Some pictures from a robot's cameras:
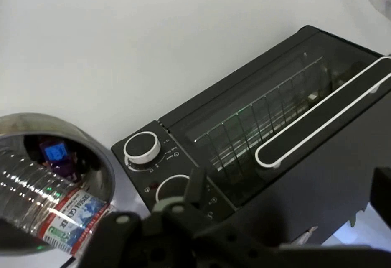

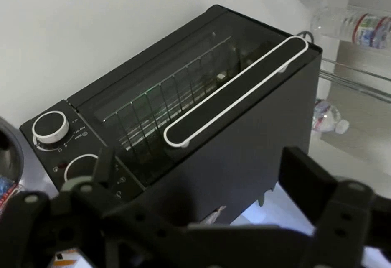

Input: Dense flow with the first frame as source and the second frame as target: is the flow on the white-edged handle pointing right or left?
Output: left
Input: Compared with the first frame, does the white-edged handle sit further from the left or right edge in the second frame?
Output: right
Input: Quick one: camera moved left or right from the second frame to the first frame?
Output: left
